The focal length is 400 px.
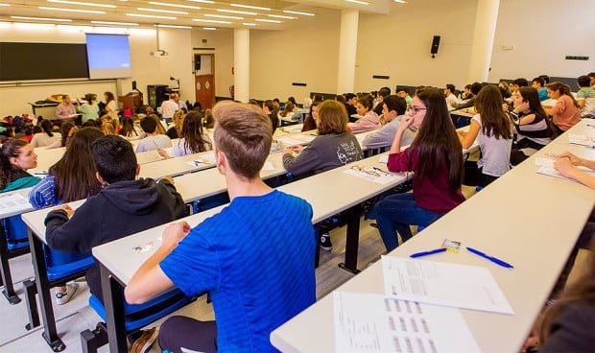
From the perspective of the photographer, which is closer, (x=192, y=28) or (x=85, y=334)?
(x=85, y=334)

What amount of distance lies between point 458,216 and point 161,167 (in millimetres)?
2481

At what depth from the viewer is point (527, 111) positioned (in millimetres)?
4605

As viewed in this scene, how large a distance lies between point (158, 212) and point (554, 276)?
1702 millimetres

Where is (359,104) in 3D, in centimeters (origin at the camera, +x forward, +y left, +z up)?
(655, -102, 120)

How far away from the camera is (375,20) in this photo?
42.8ft

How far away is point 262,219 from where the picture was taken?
121cm

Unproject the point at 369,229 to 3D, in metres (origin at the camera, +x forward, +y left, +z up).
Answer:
(3.89, -0.71, -0.52)

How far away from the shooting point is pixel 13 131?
31.9 ft

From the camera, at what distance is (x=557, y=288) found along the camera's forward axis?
189cm

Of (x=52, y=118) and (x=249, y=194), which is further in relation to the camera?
(x=52, y=118)

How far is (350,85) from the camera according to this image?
1174cm

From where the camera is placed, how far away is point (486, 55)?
973cm

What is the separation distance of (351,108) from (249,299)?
6.72 meters

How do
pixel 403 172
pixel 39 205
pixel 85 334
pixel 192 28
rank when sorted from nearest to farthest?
pixel 85 334, pixel 39 205, pixel 403 172, pixel 192 28

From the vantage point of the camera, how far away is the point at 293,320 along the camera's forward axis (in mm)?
1158

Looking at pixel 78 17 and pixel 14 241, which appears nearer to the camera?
pixel 14 241

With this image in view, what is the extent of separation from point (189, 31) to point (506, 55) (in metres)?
11.3

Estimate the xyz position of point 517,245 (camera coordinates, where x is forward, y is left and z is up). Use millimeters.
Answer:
(1658, -921, -287)

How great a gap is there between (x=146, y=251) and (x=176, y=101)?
10.9 metres

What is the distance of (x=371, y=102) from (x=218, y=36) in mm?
12407

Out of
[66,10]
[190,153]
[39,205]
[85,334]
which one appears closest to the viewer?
[85,334]

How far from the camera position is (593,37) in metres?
9.72
